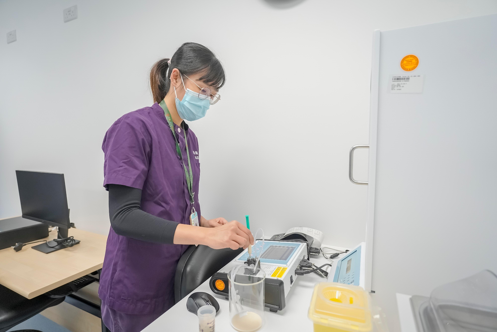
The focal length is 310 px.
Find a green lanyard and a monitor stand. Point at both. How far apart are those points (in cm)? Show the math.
Green lanyard: pixel (180, 154), depth ≈ 101.1 cm
Monitor stand: pixel (53, 244), depth ≈ 153.0 cm
Difference in the image plane ≈ 85.6 cm
Depth difference = 153.0 − 101.1 = 51.9 cm
Straight-line distance = √(difference in the image plane² + depth difference²) = √(85.6² + 51.9²) = 100.1 cm
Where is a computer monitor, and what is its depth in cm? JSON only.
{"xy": [45, 203], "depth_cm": 150.5}
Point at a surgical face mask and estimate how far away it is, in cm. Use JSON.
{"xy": [191, 105], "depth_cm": 100.1}
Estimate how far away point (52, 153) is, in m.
1.937
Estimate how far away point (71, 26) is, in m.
1.778
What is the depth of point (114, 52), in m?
1.626
